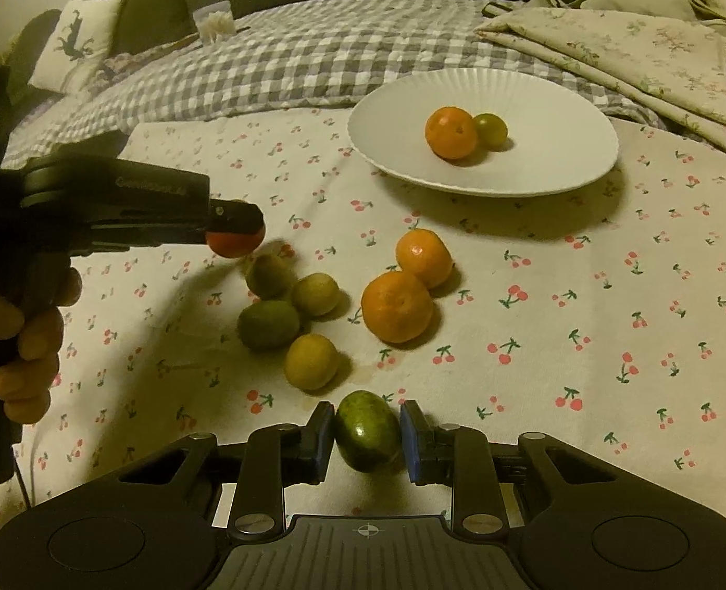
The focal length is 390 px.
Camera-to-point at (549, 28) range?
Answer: about 342 mm
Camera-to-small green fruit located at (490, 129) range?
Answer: about 283 mm
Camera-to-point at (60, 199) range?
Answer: about 102 mm
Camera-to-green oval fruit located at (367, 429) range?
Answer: about 124 mm
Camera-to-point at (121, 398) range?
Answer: about 212 mm
